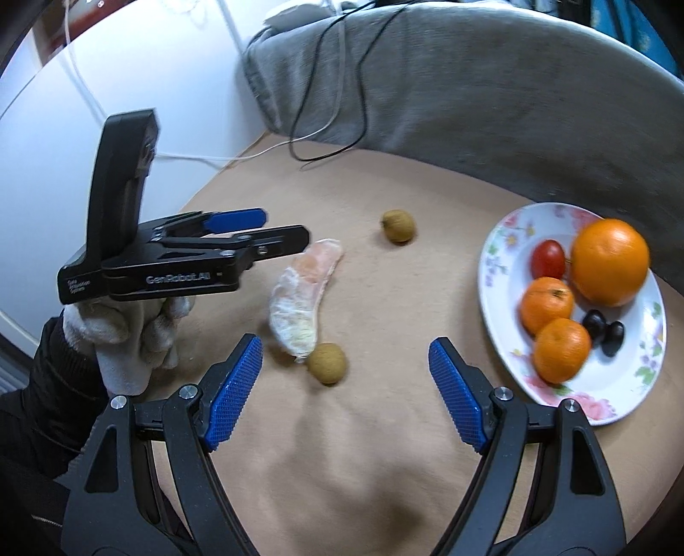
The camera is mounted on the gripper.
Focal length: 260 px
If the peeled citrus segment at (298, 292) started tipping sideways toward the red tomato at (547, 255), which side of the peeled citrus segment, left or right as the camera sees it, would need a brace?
right
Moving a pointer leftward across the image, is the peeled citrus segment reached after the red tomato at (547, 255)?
yes
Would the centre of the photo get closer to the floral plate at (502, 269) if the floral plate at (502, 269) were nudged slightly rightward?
no
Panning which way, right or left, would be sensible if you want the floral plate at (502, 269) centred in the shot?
right
